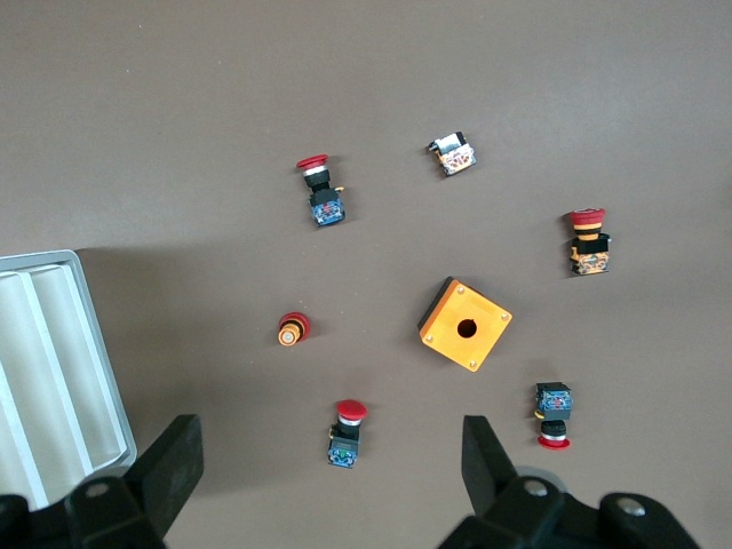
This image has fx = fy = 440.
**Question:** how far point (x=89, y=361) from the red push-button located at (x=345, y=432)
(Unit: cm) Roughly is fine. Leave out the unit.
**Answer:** 32

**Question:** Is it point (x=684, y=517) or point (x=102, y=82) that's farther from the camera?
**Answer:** point (x=684, y=517)

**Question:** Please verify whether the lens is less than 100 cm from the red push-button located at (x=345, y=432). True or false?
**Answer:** true

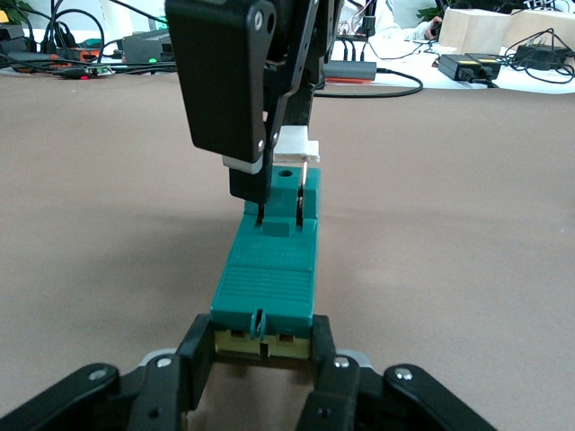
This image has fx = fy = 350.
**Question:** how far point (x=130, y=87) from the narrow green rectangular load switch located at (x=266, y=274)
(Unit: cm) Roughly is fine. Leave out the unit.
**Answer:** 52

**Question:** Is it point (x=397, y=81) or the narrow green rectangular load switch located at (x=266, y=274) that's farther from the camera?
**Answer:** point (x=397, y=81)

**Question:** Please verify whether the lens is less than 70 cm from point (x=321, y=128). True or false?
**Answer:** true

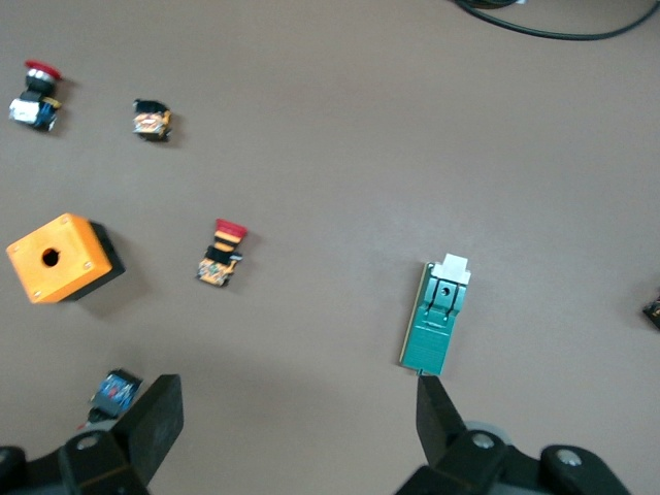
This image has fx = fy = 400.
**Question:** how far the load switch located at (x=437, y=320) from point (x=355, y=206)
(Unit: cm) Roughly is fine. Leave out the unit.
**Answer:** 16

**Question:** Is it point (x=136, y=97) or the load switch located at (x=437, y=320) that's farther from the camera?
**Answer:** point (x=136, y=97)

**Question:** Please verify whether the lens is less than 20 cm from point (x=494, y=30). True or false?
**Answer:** false

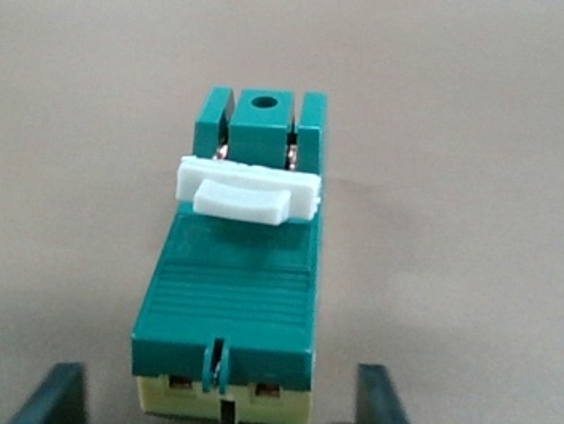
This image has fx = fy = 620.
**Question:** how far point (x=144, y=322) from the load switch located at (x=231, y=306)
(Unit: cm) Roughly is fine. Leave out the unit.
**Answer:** 2

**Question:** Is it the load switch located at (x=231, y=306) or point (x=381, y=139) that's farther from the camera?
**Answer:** point (x=381, y=139)

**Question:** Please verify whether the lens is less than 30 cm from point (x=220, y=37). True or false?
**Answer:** false

